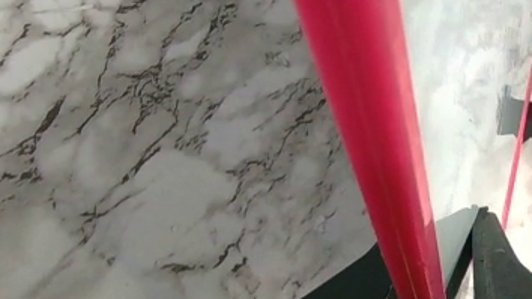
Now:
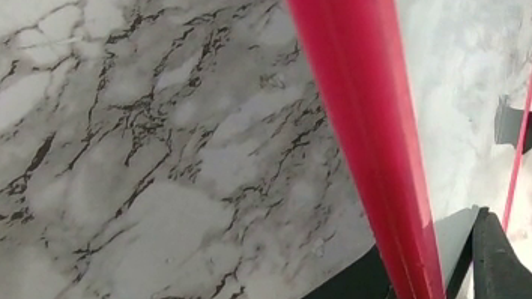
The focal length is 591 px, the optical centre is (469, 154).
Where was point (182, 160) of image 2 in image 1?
[188, 130]
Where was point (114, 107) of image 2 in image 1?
[123, 75]
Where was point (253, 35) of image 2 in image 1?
[259, 13]
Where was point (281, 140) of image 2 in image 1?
[285, 117]
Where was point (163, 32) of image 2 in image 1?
[172, 5]
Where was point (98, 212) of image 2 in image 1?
[105, 177]
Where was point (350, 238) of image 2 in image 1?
[351, 217]
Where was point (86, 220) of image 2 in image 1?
[93, 184]
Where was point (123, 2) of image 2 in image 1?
out of view
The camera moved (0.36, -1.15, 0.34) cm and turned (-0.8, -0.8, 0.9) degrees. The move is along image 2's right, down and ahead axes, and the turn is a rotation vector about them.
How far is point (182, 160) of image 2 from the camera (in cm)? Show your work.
Match in image 1: (188, 130)
Lens distortion: small
With the camera's turn undone = (188, 130) rotated by (0.8, 0.8, -0.9) degrees = (197, 126)
Parallax in y = 126 − 160 = -34 px
Pixels from centre = 126 − 154 = -28 px
Depth = (focal length × move down − pixels from centre × move ahead) ÷ parallax = (591 × (-1.15) − (-28) × 0.34) ÷ (-34) = (-679.65 − (-9.52)) ÷ (-34) = -670.13 ÷ (-34) = 19.7 cm
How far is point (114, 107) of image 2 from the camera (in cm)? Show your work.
Match in image 1: (123, 75)
Lens distortion: small
With the camera's turn undone = (123, 75) rotated by (0.8, 0.8, -0.9) degrees = (132, 73)
Parallax in y = 73 − 107 = -34 px
Pixels from centre = 73 − 154 = -81 px
Depth = (focal length × move down − pixels from centre × move ahead) ÷ parallax = (591 × (-1.15) − (-81) × 0.34) ÷ (-34) = (-679.65 − (-27.54)) ÷ (-34) = -652.11 ÷ (-34) = 19.2 cm
